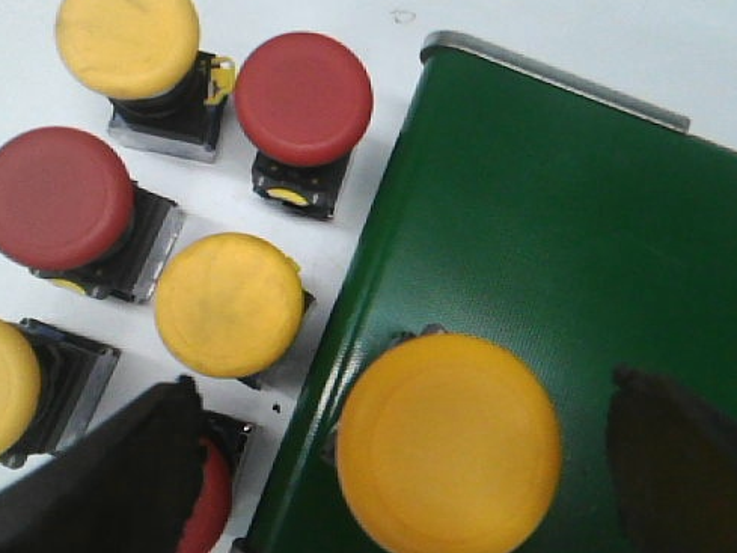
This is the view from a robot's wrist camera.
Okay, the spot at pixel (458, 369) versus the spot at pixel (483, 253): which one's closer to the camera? It looks like the spot at pixel (458, 369) is nearer.
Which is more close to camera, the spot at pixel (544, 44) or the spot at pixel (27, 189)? The spot at pixel (27, 189), I think.
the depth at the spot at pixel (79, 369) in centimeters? Roughly 23.3 cm.
